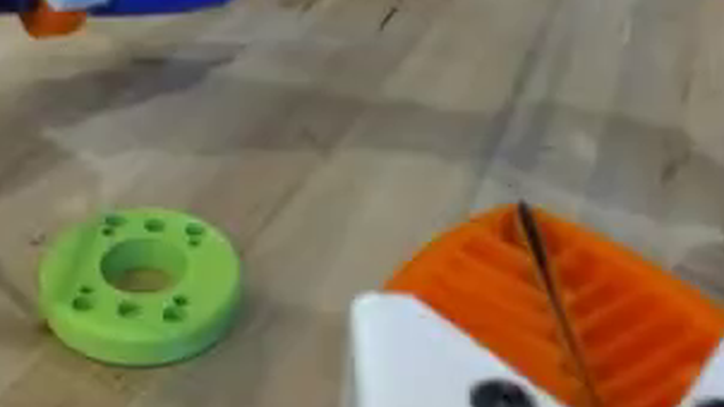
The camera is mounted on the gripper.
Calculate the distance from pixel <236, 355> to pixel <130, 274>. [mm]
Approximately 66 mm.

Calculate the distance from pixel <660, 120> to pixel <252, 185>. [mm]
Approximately 298 mm.

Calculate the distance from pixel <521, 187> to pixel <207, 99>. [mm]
Approximately 201 mm.

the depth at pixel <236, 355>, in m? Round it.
Approximately 0.37 m.

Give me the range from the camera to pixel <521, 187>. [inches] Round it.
Approximately 20 in.

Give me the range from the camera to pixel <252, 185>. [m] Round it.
Approximately 0.48 m.

